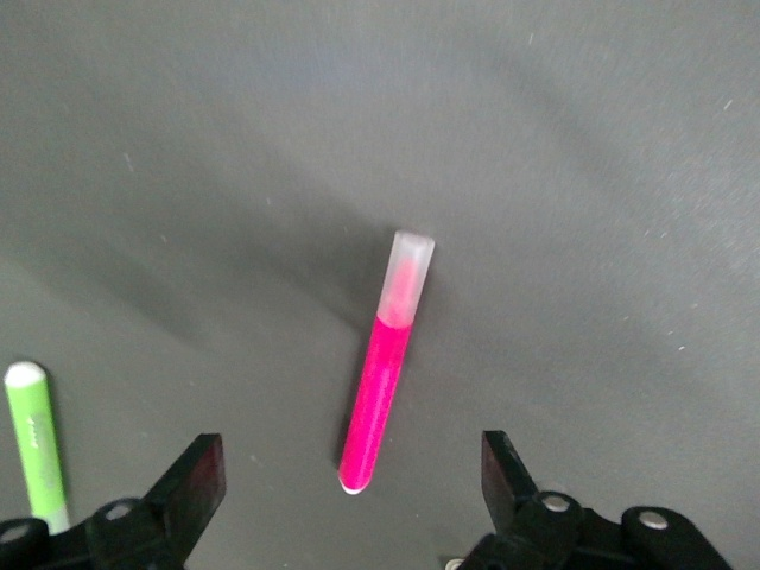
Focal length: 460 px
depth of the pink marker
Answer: About 0.177 metres.
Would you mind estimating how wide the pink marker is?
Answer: About 0.015 metres.
